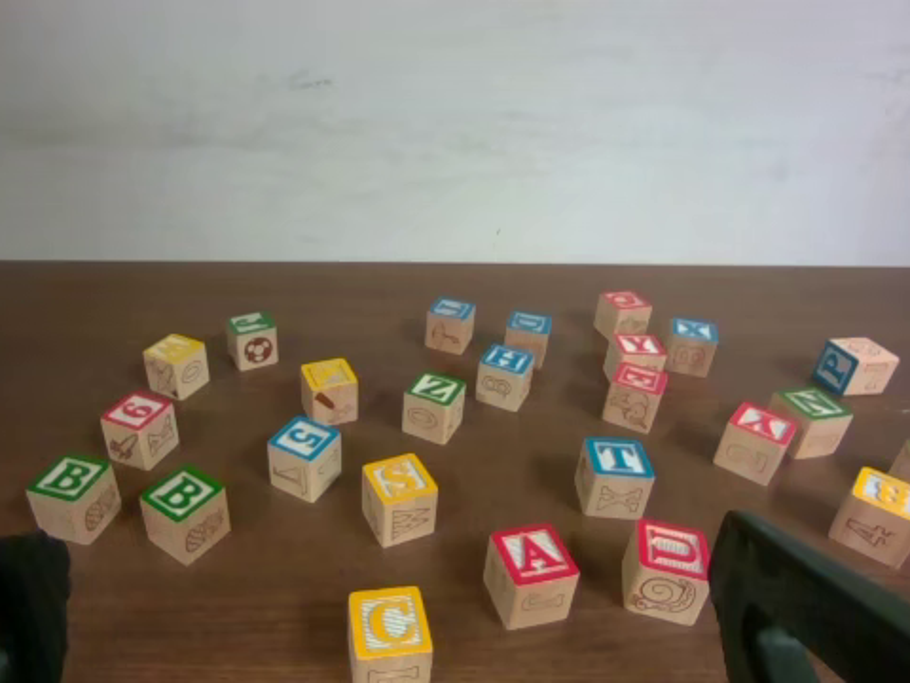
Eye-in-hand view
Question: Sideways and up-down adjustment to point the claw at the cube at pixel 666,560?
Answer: Right by 0.130 m, down by 0.131 m.

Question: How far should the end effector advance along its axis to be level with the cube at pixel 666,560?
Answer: Roughly 0.128 m.

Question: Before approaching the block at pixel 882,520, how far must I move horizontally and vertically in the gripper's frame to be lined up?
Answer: Right by 0.250 m, down by 0.137 m.

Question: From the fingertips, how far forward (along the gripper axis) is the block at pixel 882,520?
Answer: Roughly 0.159 m.

